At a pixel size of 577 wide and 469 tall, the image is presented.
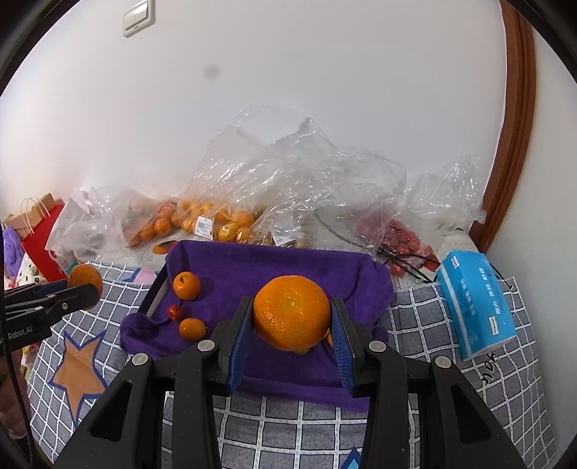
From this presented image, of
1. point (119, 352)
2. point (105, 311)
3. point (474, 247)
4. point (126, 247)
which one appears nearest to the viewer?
point (119, 352)

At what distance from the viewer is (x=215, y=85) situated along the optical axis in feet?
1.119

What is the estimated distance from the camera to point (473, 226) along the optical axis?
0.434 m

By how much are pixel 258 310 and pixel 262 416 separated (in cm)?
18.6

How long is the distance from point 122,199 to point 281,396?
0.419 meters

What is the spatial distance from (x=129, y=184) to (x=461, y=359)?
0.785m

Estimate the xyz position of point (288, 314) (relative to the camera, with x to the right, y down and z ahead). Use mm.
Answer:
(0, 37, 99)

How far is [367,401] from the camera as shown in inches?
6.92

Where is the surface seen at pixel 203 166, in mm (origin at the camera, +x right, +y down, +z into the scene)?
(-151, -122, 373)

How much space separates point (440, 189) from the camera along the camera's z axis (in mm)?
334

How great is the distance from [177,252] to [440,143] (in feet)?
1.762

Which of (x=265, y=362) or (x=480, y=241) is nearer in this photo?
(x=265, y=362)

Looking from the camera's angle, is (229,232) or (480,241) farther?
(480,241)

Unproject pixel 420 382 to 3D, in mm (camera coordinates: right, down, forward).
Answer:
(47, 52, 57)

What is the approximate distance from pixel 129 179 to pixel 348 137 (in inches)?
21.52

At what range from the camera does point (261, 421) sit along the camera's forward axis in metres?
0.185

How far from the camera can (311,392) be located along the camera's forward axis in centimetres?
18.5

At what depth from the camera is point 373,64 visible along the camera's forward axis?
288mm

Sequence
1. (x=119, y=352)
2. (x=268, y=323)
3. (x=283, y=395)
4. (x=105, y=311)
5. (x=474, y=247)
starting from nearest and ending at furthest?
(x=268, y=323) → (x=283, y=395) → (x=119, y=352) → (x=105, y=311) → (x=474, y=247)

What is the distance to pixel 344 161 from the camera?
0.247 meters

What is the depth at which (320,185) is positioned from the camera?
0.318m

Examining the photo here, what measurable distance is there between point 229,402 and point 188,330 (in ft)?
0.344
